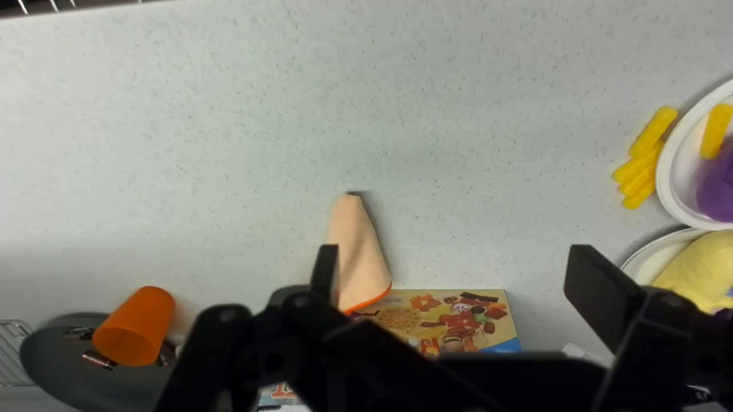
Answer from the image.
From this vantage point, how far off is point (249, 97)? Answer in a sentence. Point (249, 97) sits 40.8 cm from the camera.
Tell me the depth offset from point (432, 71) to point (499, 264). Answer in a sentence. The distance from the camera to point (499, 264) minus the distance to point (432, 71) comes out to 13.1 cm.
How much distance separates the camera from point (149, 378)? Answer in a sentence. The picture puts point (149, 378) at a depth of 67.1 cm.
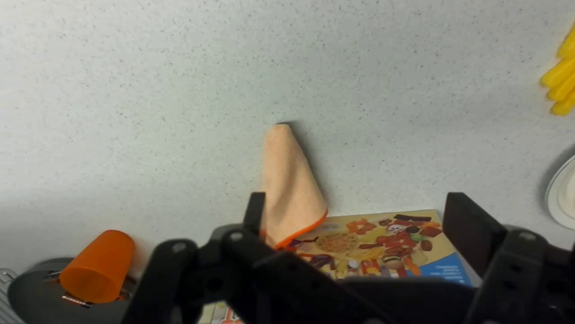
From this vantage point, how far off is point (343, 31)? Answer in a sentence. Point (343, 31) sits 32.1 cm from the camera.
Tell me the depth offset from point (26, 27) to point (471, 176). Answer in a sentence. The distance from the camera to point (471, 176) minus the distance to point (26, 27) comes out to 7.6 cm.
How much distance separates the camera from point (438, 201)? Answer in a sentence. The picture puts point (438, 201) at a depth of 43.5 cm.
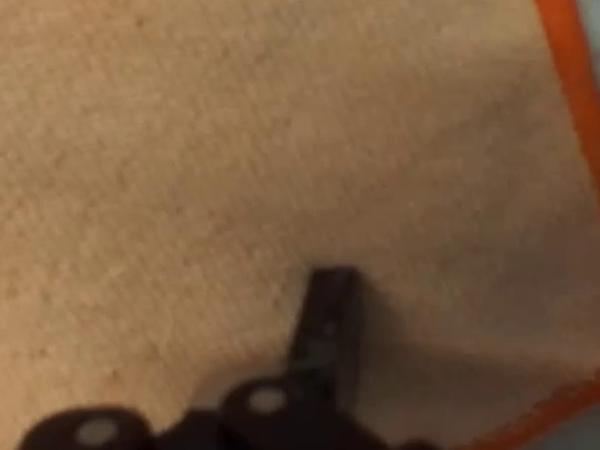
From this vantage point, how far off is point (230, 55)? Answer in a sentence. Point (230, 55) sits 14.4 cm from the camera.
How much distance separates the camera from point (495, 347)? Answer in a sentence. The picture puts point (495, 347) at a depth of 16.8 cm.
